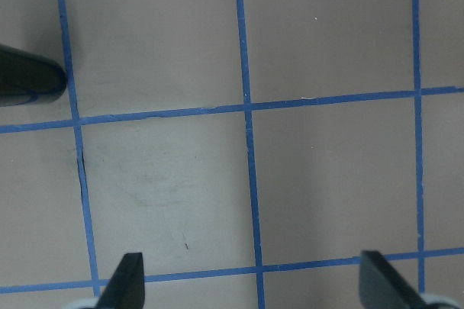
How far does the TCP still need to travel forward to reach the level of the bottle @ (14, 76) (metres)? 0.221
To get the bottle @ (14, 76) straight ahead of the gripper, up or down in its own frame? up
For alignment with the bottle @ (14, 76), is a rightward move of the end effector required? Nope
